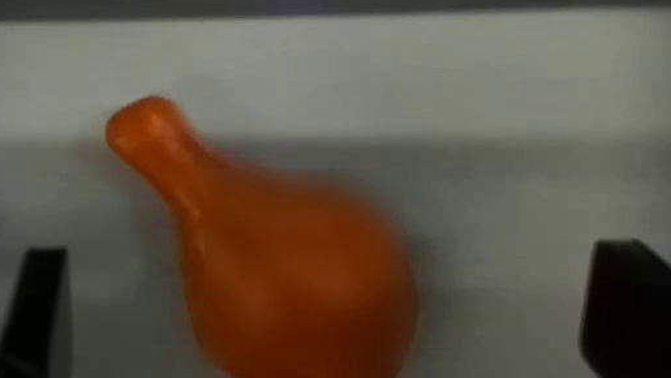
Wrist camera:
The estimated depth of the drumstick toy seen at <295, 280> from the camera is 7 inches.
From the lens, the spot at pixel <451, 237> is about 8 inches away.
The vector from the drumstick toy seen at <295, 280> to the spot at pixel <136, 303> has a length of 2 inches.
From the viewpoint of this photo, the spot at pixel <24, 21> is 8 inches away.
